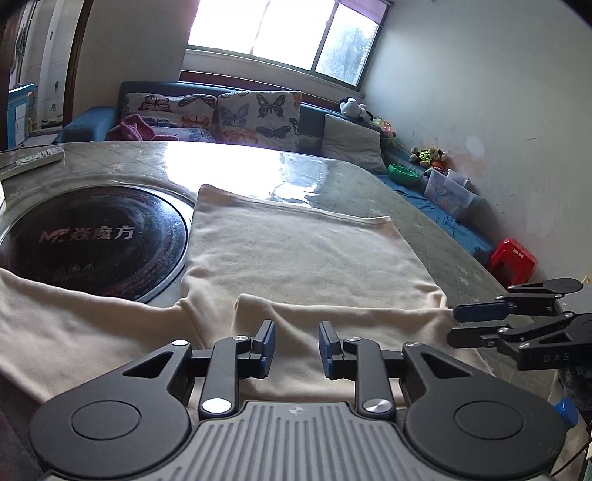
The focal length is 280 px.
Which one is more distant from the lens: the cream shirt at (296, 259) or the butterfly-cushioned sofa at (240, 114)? the butterfly-cushioned sofa
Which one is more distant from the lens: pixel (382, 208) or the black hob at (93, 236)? pixel (382, 208)
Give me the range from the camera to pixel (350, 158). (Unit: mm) 2049 millimetres
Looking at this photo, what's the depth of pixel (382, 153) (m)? 2.360 metres
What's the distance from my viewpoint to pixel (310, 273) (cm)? 26.7 centimetres
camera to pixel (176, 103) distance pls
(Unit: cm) 136.1 centimetres
